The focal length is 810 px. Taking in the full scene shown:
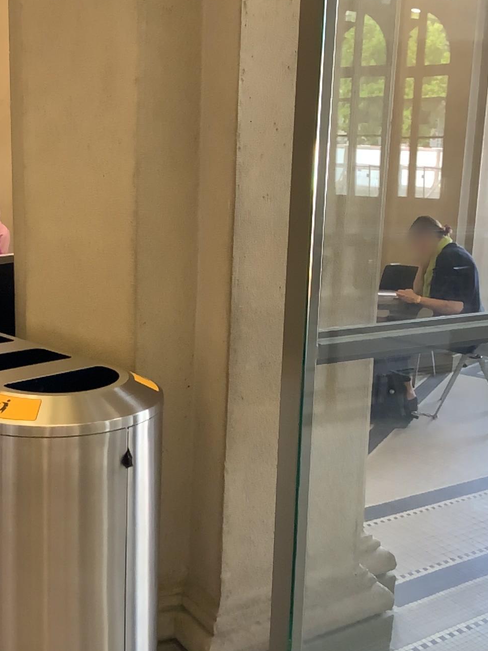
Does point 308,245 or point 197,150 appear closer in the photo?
point 308,245

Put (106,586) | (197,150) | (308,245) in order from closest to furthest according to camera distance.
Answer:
(308,245), (106,586), (197,150)

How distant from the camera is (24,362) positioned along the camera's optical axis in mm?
2251

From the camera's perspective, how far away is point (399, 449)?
459 centimetres

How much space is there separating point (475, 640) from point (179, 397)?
1.33 m

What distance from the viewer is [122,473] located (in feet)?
6.19

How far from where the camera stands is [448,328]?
2.15 metres

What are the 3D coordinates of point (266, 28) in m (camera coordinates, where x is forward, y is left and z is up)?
(2.10, -0.06, 0.77)

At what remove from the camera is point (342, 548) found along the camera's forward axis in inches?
104

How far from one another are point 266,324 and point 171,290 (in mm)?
291

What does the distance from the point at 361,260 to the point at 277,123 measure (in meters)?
0.53

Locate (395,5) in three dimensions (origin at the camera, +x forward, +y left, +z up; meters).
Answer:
(2.35, -0.44, 0.93)

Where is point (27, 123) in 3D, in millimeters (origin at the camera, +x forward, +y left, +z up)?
(2478, 670, 625)

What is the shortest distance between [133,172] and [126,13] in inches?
16.5

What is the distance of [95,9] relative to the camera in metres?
2.24

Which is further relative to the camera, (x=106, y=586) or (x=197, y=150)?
(x=197, y=150)

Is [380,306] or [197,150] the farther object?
[380,306]

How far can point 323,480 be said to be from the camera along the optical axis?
251cm

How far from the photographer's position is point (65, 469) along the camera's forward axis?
1768 millimetres

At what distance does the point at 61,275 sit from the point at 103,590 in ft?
3.33

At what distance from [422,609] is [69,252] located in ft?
5.88

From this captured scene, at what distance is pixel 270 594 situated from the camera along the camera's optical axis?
2.30 meters

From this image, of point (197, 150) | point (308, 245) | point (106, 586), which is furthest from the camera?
point (197, 150)
